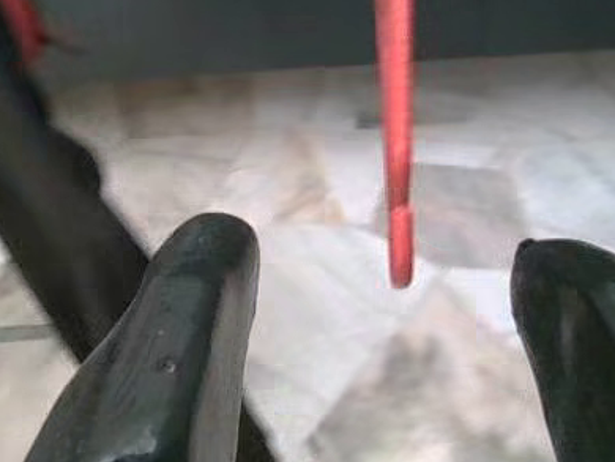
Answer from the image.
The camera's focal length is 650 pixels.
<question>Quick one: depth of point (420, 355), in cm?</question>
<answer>93.1cm.</answer>
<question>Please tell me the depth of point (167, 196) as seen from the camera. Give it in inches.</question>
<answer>47.2in.</answer>
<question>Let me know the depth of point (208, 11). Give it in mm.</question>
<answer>1009mm.</answer>
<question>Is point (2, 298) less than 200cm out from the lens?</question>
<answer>Yes.</answer>
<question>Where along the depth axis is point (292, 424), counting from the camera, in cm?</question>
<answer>88.1cm.</answer>
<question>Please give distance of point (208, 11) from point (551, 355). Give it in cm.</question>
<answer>101.0cm.</answer>
